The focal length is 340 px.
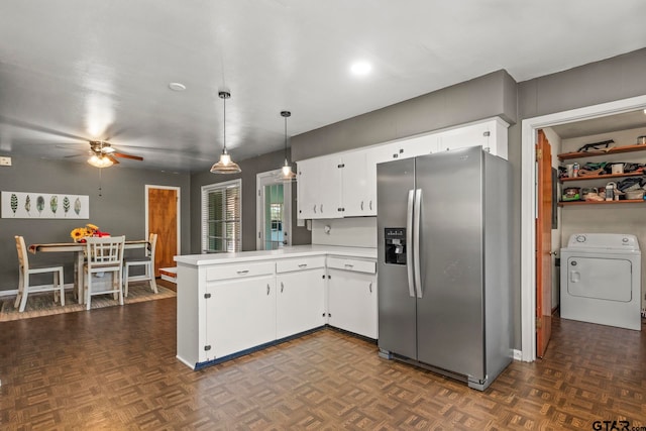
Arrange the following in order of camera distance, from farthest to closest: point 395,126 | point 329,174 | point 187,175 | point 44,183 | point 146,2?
1. point 187,175
2. point 44,183
3. point 329,174
4. point 395,126
5. point 146,2

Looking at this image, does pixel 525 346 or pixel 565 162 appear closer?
pixel 525 346

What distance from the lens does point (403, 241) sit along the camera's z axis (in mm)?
2867

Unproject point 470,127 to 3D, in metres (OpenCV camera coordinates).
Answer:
(1.29, -0.77, 2.98)

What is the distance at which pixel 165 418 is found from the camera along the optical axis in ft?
6.81

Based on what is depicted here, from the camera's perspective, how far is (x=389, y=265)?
9.65 feet

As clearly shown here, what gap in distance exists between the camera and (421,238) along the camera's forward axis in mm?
2693

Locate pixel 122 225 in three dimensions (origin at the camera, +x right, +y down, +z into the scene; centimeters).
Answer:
(-414, 21, 706)

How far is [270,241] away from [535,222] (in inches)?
158

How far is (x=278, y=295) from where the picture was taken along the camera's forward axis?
3.30 metres

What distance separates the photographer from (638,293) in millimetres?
3715

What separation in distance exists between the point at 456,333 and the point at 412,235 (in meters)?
0.79

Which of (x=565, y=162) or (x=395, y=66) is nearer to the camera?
(x=395, y=66)

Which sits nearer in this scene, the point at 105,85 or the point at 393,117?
the point at 105,85

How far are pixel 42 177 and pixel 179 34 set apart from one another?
5724mm

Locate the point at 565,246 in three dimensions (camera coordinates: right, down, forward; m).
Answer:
(3.36, 0.43, 4.73)

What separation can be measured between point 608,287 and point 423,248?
280 cm

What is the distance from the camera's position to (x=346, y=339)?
3.43 m

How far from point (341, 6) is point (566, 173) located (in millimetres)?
4073

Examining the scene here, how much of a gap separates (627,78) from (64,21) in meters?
3.86

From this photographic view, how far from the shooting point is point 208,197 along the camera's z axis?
7.63m

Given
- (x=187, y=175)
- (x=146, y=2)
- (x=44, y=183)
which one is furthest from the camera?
(x=187, y=175)

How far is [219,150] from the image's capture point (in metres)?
5.64
